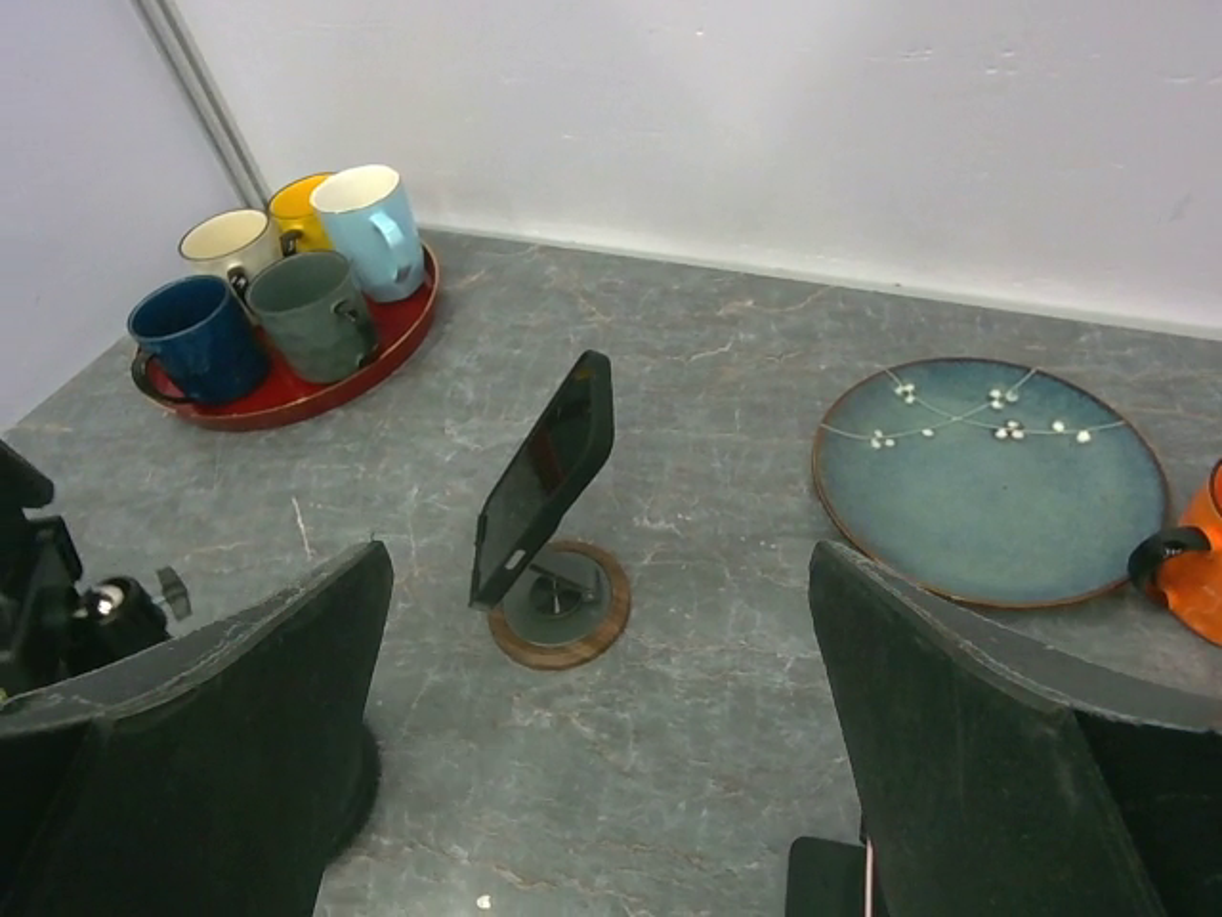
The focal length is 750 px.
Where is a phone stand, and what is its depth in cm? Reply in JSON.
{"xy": [562, 616], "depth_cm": 47.0}
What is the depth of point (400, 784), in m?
0.42
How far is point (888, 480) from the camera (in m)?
0.51
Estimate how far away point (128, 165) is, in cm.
81.7
